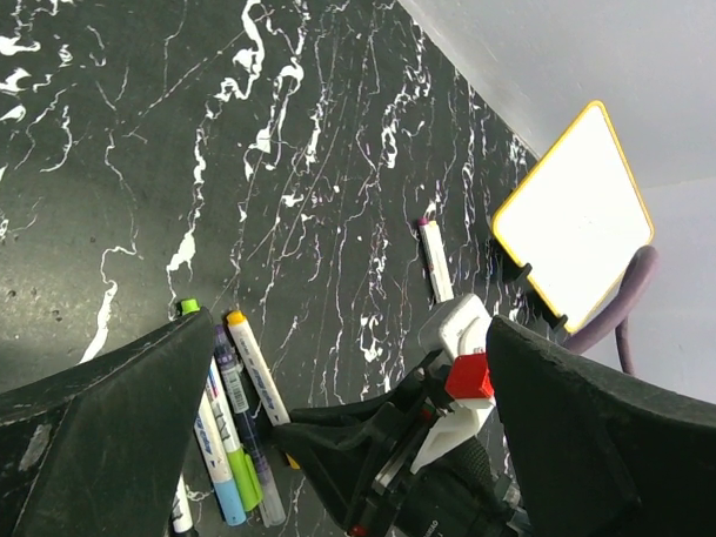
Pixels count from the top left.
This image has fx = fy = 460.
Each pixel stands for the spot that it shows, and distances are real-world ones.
Point (x=329, y=428) lies at a distance from point (x=181, y=76) of about 24.6 cm.
Of point (x=181, y=76) and point (x=497, y=27), the one farther from the camera is point (x=497, y=27).
In camera coordinates, point (x=164, y=334) has a depth of 11.9 cm.
The depth of point (x=329, y=428) is 28.6 cm.
Relative to point (x=473, y=504), point (x=279, y=468) is further back by 8.9 cm.
The estimated depth of point (x=409, y=148) from the camera is 49.1 cm.
Going straight from point (x=473, y=504) to point (x=164, y=334) covers 19.0 cm.
